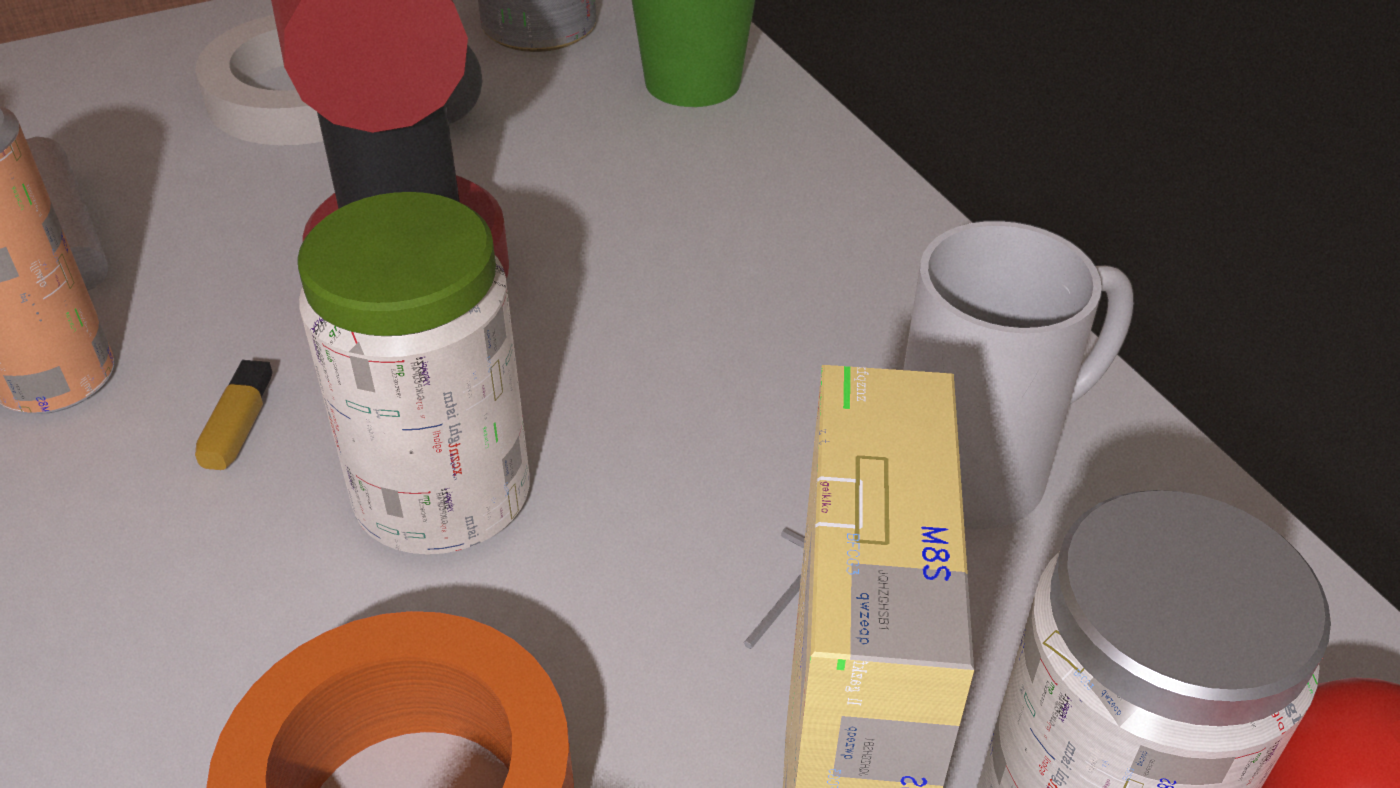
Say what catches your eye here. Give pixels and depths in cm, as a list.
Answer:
- box [881, 587]: 29.3 cm

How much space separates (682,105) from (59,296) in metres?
0.366

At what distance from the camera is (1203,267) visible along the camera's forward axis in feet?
7.192

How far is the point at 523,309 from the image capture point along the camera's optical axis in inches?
25.22

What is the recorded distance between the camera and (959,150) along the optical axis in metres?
2.441

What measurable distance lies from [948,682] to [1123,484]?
1.008ft

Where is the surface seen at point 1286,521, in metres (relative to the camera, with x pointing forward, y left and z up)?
(0.546, -0.245, -0.053)

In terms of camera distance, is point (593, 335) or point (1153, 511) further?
point (593, 335)

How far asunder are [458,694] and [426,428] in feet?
0.313

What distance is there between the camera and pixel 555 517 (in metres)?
0.544

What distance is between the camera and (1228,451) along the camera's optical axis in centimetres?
188.3

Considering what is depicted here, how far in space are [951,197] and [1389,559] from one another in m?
0.946

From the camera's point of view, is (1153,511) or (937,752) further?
(1153,511)

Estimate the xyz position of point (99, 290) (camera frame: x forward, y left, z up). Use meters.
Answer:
(0.648, 0.298, 0.051)

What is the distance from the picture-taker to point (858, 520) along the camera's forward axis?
30.7 centimetres

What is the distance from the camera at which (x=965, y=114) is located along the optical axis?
2.532 m

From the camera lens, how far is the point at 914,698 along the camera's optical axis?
0.287 meters

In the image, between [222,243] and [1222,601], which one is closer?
[1222,601]
